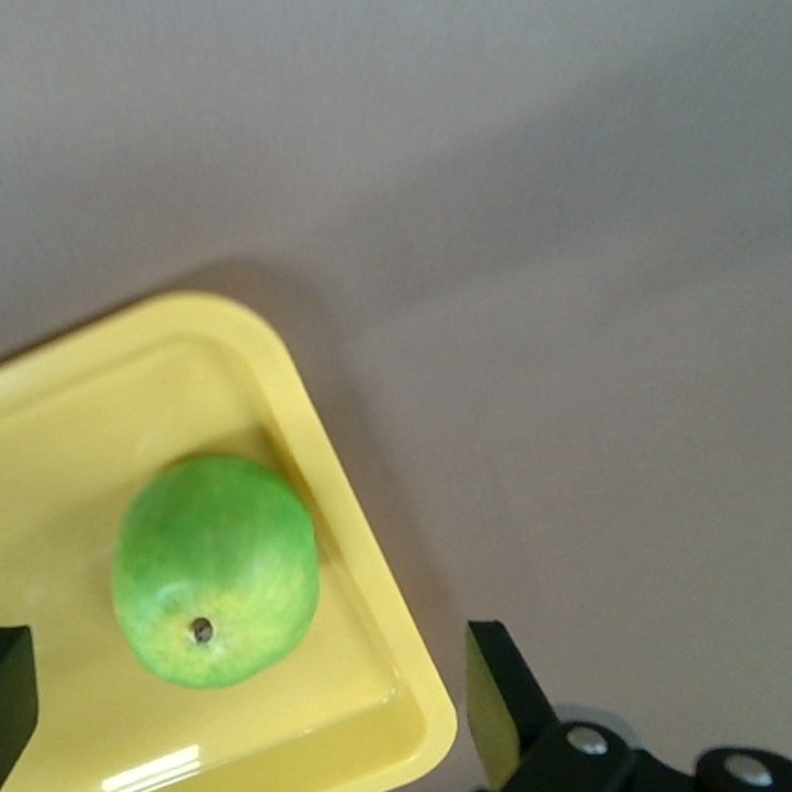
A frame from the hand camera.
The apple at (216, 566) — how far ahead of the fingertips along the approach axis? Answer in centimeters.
The apple at (216, 566): 8.4 centimeters.

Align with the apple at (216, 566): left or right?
Left.

